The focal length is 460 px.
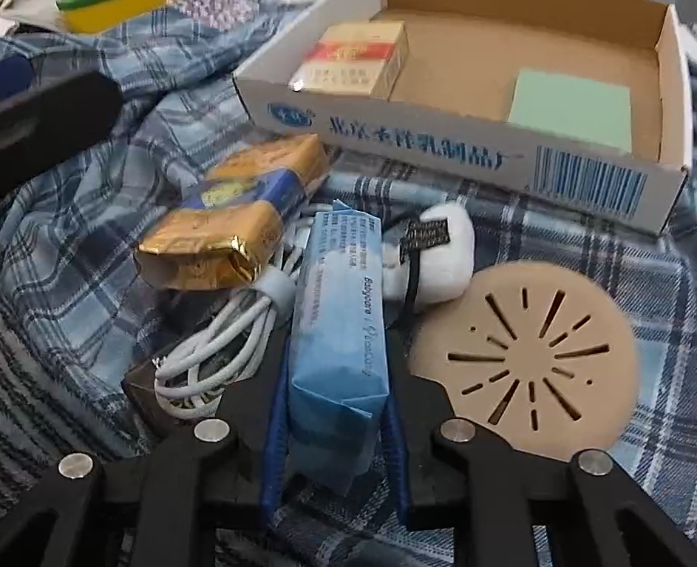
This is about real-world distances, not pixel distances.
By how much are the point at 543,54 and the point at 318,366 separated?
0.266 m

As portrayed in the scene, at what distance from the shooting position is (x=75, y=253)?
0.213 m

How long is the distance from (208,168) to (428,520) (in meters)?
0.234

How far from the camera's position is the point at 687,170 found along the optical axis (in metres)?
0.134

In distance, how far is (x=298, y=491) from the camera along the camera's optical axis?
0.138 metres

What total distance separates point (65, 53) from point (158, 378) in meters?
0.267

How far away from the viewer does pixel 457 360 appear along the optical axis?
0.465 feet

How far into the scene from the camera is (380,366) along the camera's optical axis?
0.321ft

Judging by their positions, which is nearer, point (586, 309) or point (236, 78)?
point (586, 309)

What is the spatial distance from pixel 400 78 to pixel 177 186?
0.153m

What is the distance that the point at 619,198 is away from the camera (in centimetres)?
16.3

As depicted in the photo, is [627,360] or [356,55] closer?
[627,360]

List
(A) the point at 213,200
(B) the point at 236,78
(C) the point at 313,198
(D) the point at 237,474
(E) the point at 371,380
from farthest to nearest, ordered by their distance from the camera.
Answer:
(B) the point at 236,78
(C) the point at 313,198
(A) the point at 213,200
(E) the point at 371,380
(D) the point at 237,474

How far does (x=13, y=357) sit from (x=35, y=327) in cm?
5.1

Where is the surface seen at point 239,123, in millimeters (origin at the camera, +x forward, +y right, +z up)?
(276, -71, 103)

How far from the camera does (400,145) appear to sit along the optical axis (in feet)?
0.688

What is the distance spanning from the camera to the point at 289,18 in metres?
0.358

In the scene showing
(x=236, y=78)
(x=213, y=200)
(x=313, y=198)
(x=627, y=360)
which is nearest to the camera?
(x=627, y=360)

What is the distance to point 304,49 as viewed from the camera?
27.2 centimetres

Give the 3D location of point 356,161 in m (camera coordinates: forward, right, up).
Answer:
(0.230, 0.004, 0.063)

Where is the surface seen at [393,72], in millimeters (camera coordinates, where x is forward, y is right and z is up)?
(253, 28, 127)

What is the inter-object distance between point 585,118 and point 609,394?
15.1 cm
